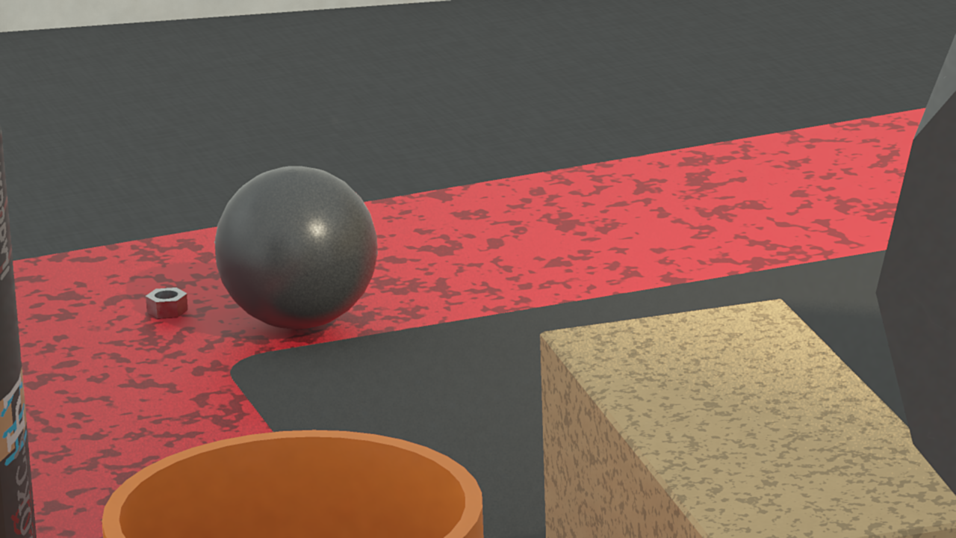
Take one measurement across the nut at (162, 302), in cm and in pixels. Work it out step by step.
True span ≈ 1.1 cm
Opposite edges: (147, 304), (187, 301)
Apparent span = √((187 - 147)² + (304 - 301)²) = 40 px
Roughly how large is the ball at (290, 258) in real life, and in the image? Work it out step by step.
True span ≈ 4.3 cm
Opposite edges: (259, 320), (332, 175)
Apparent span = √((332 - 259)² + (320 - 175)²) = 162 px
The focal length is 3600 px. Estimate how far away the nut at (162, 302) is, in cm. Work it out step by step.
Distance from the camera = focal length · true span / apparent span = 3600 · 1.1 / 40 = 99.0 cm
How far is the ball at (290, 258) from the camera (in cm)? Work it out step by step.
Distance from the camera = focal length · true span / apparent span = 3600 · 4.3 / 162 = 95.6 cm
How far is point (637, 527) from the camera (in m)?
0.706
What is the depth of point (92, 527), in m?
0.848
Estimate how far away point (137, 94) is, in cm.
388.5
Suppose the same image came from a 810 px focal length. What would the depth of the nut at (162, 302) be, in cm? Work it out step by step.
Distance from the camera = focal length · true span / apparent span = 810 · 1.1 / 40 = 22.3 cm
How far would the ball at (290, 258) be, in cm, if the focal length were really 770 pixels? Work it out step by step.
Distance from the camera = focal length · true span / apparent span = 770 · 4.3 / 162 = 20.4 cm
